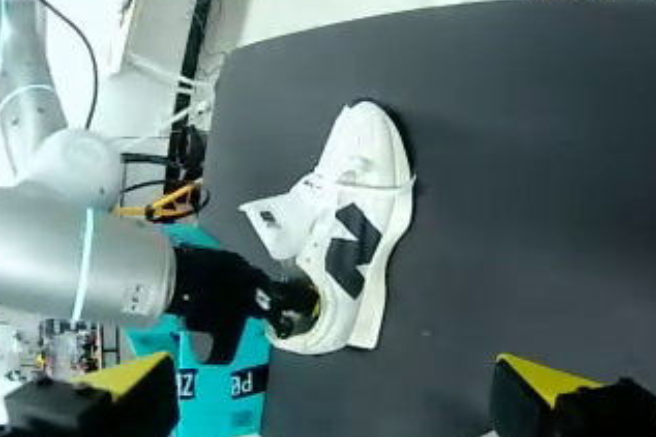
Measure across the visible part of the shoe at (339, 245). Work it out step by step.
True size ≈ 22.5 cm
Opposite edges: (319, 161), (365, 348)
Size in the image = √((365 − 319)² + (348 − 161)²) = 193 px
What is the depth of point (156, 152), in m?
3.245
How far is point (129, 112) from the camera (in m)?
3.033
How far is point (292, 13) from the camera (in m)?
2.168
